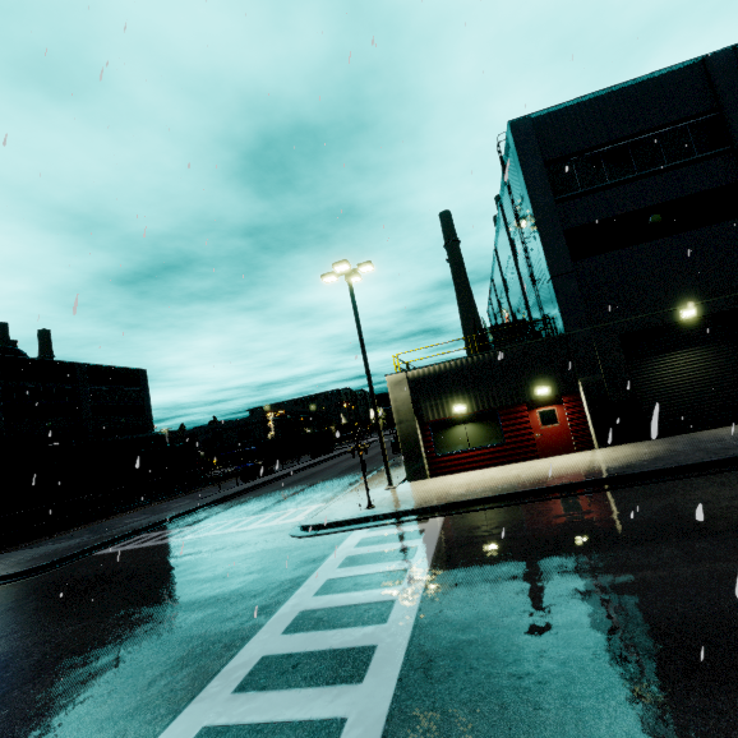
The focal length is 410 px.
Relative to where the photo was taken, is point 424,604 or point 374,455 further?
point 374,455

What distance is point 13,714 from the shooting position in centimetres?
637

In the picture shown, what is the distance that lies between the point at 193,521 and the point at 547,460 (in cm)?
1815

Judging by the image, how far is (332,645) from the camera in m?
6.24

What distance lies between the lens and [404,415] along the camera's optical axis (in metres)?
18.5

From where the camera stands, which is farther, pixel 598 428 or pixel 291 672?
pixel 598 428

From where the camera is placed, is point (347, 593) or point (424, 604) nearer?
point (424, 604)

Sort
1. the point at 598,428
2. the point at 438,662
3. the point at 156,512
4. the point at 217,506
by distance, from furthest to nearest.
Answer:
the point at 156,512 > the point at 217,506 > the point at 598,428 > the point at 438,662

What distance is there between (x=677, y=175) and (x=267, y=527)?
72.5 feet

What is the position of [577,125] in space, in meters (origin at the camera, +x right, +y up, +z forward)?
(9.28, 10.73, 17.70)

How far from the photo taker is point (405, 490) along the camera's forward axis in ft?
53.4

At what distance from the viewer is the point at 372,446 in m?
58.4

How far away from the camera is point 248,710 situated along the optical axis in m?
5.15

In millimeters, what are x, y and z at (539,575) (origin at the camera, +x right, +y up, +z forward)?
(2976, -3600, 6998)

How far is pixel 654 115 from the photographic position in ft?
55.5

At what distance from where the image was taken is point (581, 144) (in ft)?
57.7

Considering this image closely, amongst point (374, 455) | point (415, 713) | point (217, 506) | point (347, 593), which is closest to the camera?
point (415, 713)

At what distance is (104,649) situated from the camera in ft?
26.4

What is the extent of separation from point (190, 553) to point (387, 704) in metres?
12.2

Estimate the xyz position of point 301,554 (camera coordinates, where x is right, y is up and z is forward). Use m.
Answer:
(-1.83, -5.19, 11.46)

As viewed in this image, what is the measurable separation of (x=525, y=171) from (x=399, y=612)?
18.2 meters

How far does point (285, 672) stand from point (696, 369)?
59.8ft

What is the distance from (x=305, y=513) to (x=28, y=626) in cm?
905
